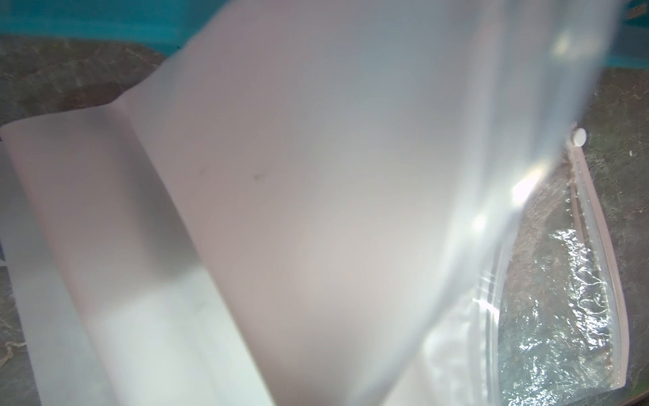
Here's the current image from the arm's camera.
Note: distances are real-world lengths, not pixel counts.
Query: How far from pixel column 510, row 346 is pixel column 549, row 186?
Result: Approximately 15.4 centimetres
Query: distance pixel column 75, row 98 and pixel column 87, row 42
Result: Approximately 3.2 centimetres
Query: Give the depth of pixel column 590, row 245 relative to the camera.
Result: Approximately 24.1 centimetres
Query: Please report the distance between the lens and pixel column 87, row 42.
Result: Approximately 13.4 centimetres
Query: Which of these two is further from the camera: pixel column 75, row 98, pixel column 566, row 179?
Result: Pixel column 566, row 179
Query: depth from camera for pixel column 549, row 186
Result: Approximately 22.4 centimetres
